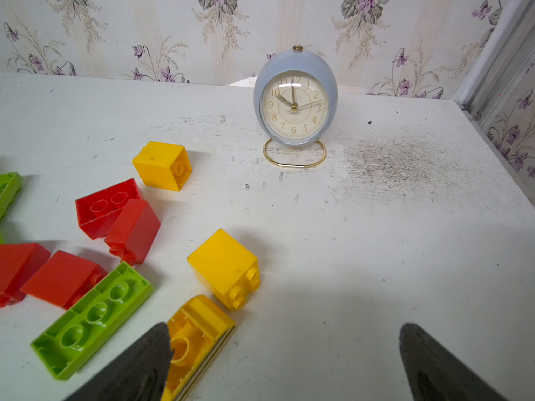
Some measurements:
[request] Lateral shift needed to align the end effector with the long green brick at <79, 333>?
[reply] left by 133 millimeters
[request] lateral delta fingertips to the red lego at <130, 238>
[reply] left by 112 millimeters
